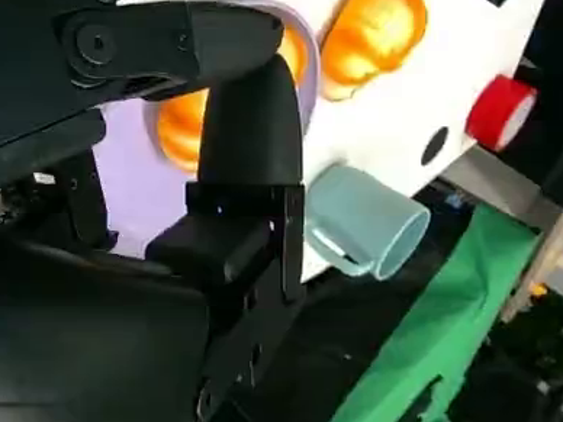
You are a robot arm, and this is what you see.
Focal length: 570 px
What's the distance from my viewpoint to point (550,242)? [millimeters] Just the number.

1925

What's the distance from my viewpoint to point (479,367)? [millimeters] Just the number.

2287

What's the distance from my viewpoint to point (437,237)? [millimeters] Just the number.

1141

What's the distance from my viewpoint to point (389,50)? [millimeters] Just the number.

419

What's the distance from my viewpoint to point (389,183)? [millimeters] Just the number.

698

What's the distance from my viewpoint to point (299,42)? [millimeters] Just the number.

331

